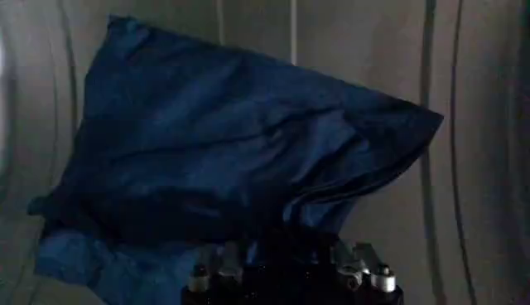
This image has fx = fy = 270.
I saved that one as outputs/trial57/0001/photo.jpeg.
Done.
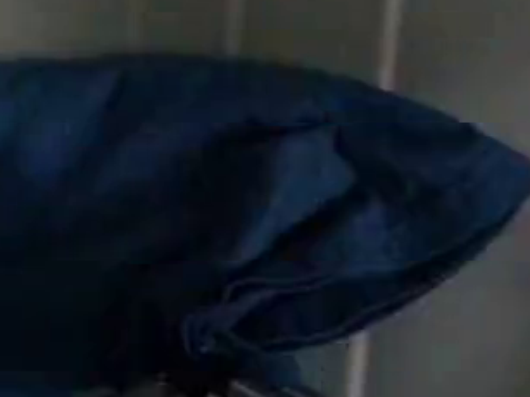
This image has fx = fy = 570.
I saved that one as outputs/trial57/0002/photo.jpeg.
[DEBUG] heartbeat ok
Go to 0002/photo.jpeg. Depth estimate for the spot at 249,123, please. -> 212 millimetres
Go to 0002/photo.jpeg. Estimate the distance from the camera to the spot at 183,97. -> 211 millimetres
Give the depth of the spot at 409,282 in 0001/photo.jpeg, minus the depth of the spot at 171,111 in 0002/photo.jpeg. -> 41 millimetres
